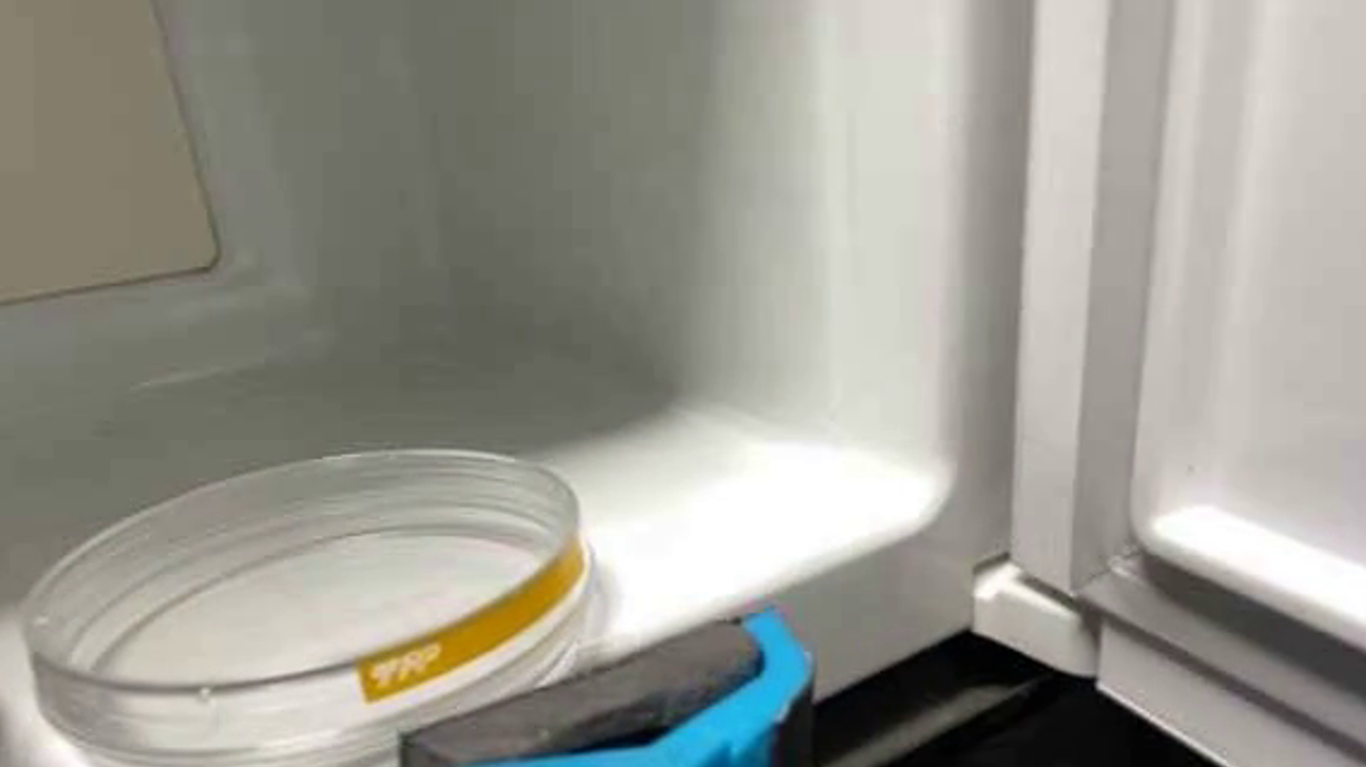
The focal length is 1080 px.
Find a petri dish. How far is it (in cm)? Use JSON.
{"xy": [246, 643], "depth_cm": 19.5}
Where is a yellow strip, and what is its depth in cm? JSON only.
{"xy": [400, 667], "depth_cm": 15.1}
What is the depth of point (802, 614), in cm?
21.7
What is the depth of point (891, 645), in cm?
23.6
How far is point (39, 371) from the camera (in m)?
0.39
